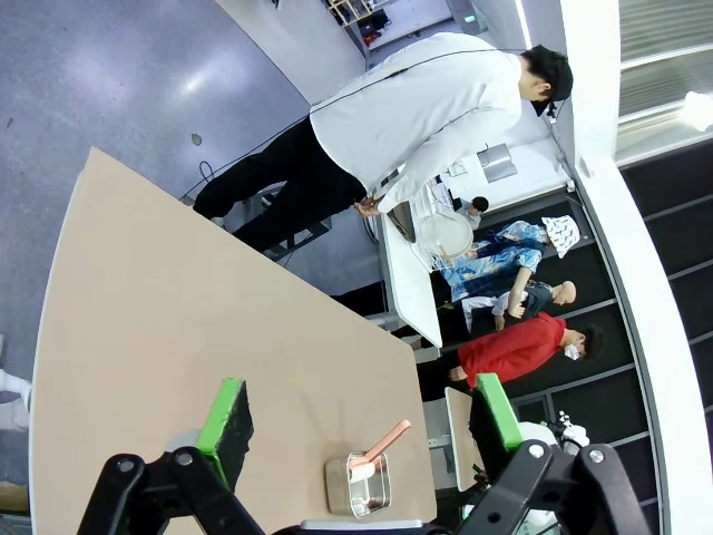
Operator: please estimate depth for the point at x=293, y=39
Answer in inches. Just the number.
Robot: 123.8
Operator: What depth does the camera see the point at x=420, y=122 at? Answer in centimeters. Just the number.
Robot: 110.8
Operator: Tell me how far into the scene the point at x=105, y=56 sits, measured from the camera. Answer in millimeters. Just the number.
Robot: 1300
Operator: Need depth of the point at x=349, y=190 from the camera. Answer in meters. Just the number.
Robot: 1.287
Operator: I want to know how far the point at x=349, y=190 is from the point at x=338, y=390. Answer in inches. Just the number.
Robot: 27.4
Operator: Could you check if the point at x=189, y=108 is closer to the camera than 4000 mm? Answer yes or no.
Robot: yes
